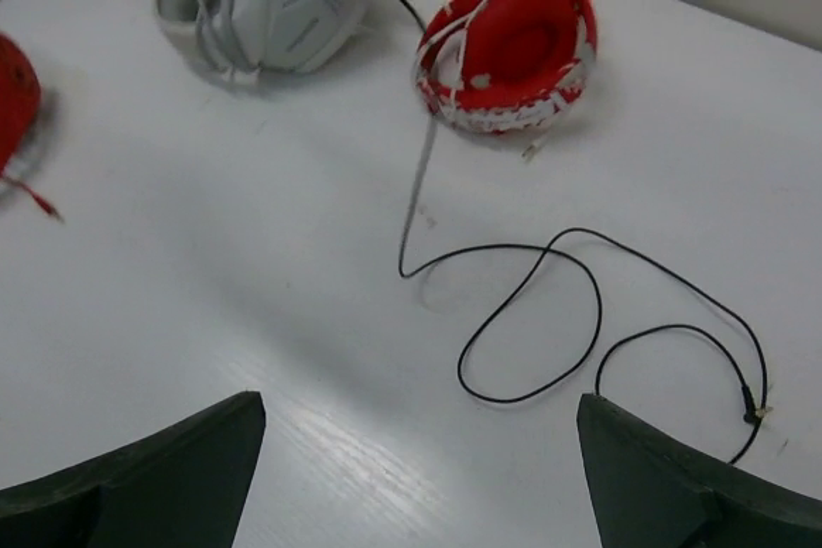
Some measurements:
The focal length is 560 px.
Distance the end effector must still advance to come level with the headphones at (249, 36)?
A. 38.3 centimetres
B. 20.1 centimetres
A
Give the lateral move that would center the gripper on the headphones at (249, 36).
A. left by 14.8 centimetres
B. right by 14.8 centimetres
A
